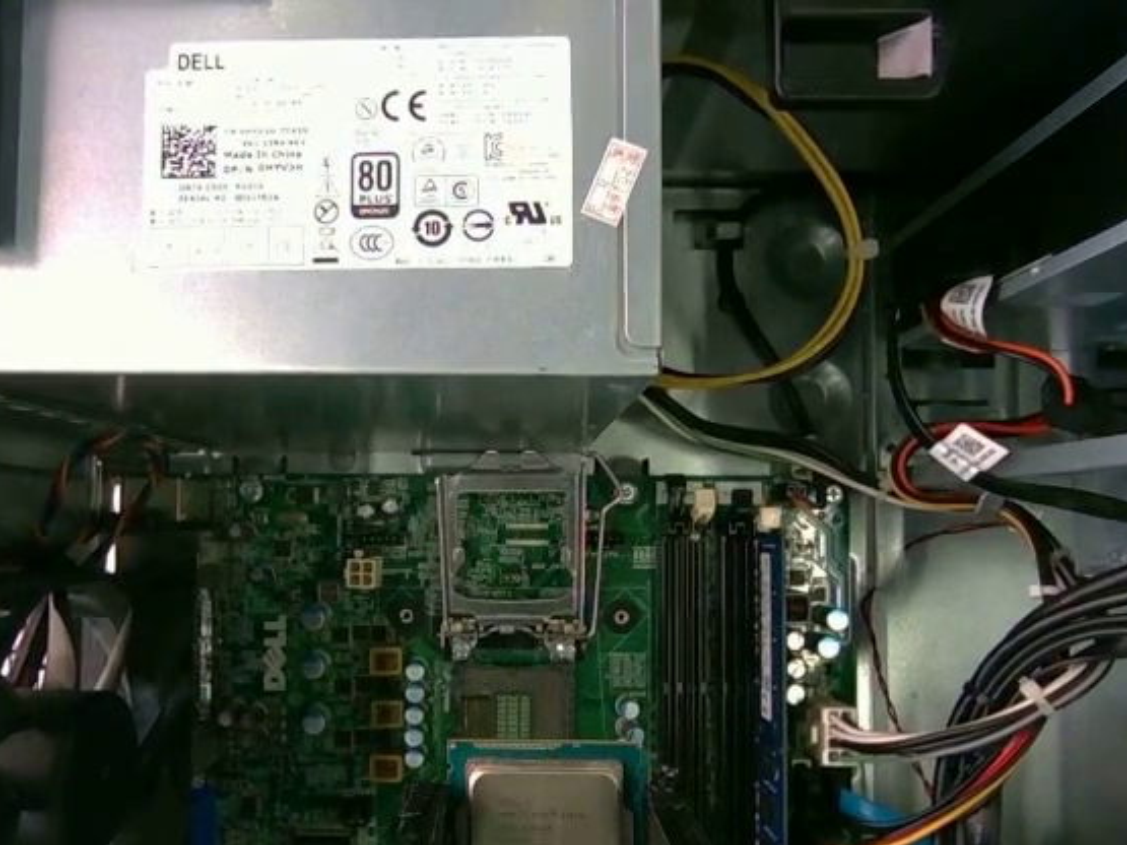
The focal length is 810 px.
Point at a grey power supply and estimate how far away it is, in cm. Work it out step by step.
Position in the image: (299, 183)
Endpoints: (17, 228), (658, 228)
Apparent size = 658 - 17 = 641 px
True size ≈ 11.7 cm
Distance from the camera = focal length * true size / apparent size = 810 * 11.7 / 641 = 14.8 cm
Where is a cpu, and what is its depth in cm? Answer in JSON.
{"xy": [545, 841], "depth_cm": 15.2}
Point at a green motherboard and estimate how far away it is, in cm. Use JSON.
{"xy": [307, 612], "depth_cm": 28.3}
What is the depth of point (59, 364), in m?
0.145
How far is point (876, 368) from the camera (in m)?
0.288
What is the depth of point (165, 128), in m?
0.146
